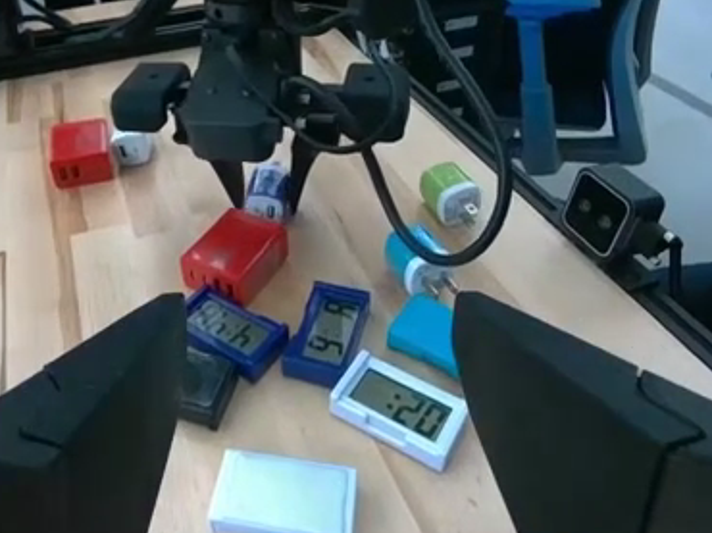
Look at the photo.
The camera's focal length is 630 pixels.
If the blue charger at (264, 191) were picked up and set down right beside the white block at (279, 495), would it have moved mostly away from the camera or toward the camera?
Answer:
Toward the camera.
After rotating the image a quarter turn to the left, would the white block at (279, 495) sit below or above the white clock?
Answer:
Below.
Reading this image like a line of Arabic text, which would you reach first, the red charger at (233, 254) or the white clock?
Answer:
The white clock.
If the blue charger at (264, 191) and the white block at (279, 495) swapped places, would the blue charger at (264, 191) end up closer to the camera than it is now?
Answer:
Yes.
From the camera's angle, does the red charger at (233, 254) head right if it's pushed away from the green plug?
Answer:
No.
